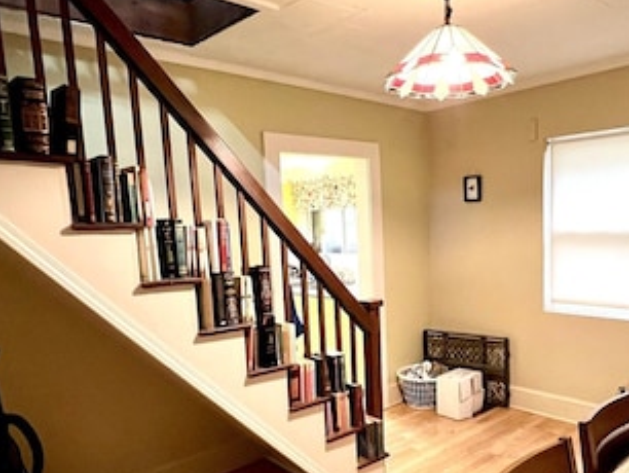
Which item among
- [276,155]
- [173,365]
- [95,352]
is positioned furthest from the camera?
[276,155]

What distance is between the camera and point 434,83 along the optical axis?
5.72 ft

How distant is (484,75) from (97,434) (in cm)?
238

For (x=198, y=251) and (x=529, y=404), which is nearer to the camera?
(x=198, y=251)

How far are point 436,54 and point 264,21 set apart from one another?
1.08 metres

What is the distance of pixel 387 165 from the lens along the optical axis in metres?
3.80

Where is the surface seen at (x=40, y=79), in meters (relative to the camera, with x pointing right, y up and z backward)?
(-0.84, 0.47, -1.81)

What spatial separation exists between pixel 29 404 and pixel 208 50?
1.93 meters

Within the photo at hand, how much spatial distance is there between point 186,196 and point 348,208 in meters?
1.82

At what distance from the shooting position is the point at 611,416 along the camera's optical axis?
1367 mm

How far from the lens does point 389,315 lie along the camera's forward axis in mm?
3816

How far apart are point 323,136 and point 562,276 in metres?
1.85

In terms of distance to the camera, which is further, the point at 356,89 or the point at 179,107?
the point at 356,89

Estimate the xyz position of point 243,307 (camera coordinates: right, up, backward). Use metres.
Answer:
(-0.28, -0.32, -2.18)

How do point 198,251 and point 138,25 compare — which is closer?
point 198,251

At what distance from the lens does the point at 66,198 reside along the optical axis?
1.82 m

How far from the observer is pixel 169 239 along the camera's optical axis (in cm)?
204

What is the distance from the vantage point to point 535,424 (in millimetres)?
3155

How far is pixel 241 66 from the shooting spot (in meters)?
3.10

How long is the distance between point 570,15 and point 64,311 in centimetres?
271

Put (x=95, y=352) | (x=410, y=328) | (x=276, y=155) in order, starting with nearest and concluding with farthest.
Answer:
1. (x=95, y=352)
2. (x=276, y=155)
3. (x=410, y=328)

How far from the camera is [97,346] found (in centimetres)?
260

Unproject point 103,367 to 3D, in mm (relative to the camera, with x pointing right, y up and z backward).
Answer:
(-1020, -673, -2612)
